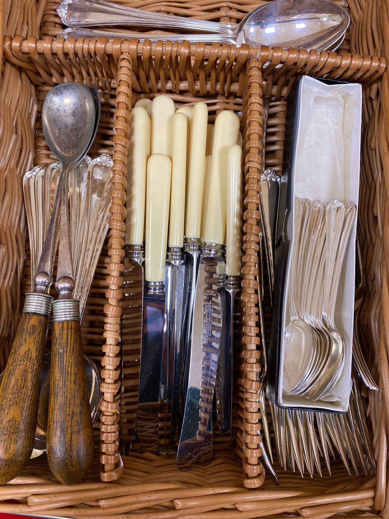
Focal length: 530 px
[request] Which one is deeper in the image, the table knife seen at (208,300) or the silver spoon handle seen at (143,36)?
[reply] That would be the silver spoon handle.
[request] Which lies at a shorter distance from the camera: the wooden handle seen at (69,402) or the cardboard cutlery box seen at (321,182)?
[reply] Closer: the wooden handle
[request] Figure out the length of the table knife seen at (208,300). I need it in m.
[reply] 0.242 metres end to end.
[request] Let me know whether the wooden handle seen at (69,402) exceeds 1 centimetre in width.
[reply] Yes.
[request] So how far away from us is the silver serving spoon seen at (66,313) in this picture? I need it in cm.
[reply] 32.2 centimetres from the camera.
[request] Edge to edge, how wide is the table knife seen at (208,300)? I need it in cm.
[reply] About 1.8 centimetres across.
